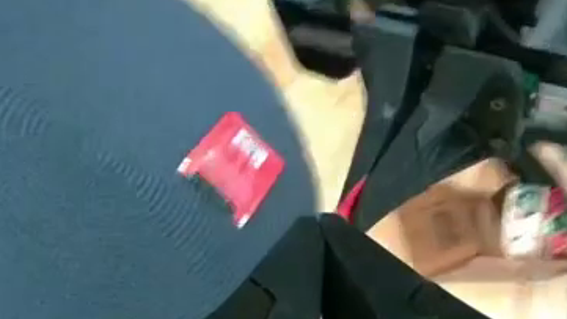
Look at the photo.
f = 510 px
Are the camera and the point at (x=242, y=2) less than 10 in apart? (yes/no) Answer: no
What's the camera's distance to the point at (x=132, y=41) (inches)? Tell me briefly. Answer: About 15.5 in from the camera.
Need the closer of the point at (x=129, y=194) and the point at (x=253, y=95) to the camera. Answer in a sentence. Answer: The point at (x=129, y=194) is closest.
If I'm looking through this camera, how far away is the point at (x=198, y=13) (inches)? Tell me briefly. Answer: 18.0 in, roughly.
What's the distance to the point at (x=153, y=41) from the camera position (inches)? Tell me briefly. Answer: Looks like 16.0 in.
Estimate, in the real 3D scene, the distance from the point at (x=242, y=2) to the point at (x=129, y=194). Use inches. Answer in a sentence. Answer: I'd say 10.1 in.
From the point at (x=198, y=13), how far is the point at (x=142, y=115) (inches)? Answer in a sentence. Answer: It comes to 5.4 in.
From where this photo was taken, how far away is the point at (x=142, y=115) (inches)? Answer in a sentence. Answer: I'd estimate 14.5 in.
